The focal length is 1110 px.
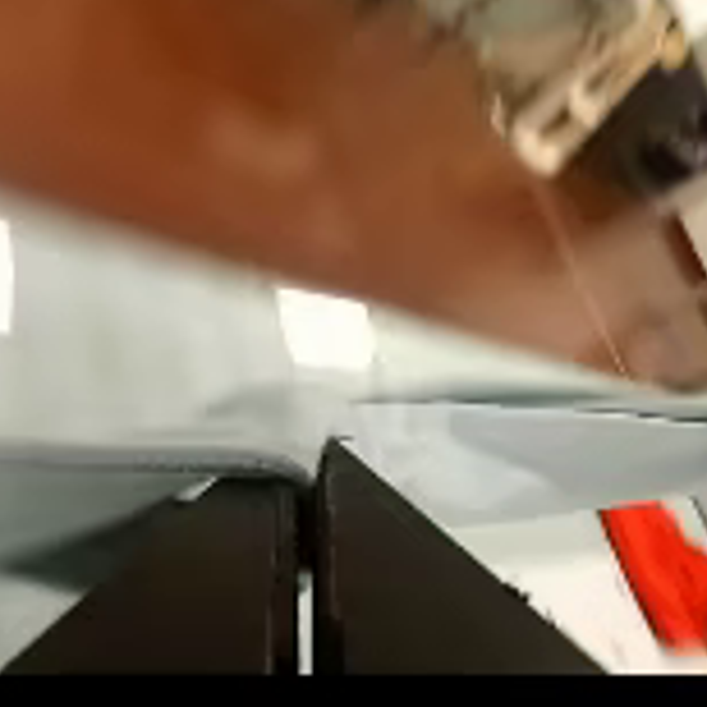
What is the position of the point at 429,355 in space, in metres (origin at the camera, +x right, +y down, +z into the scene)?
(0.082, 0.002, 1.195)

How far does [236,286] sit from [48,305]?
9.20 inches

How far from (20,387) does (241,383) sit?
231mm

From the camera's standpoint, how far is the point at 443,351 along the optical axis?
123.3 cm

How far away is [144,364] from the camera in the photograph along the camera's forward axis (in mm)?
782

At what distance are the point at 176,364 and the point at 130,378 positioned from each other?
0.06 metres

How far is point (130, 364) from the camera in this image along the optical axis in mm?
768

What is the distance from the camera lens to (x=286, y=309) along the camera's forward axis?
0.98m

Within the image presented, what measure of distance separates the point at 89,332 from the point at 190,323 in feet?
0.38

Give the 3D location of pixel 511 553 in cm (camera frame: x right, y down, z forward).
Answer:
(16.5, 20.8, 116.7)

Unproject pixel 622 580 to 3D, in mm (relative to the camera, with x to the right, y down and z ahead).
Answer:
(335, 284, 1403)

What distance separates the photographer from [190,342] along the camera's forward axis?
0.84 metres

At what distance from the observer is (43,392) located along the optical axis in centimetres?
68.9

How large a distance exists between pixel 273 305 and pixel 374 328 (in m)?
0.18

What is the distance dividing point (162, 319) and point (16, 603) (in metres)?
0.27

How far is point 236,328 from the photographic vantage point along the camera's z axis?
2.943 ft

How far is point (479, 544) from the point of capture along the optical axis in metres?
1.12

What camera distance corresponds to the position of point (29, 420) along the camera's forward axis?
26.43 inches
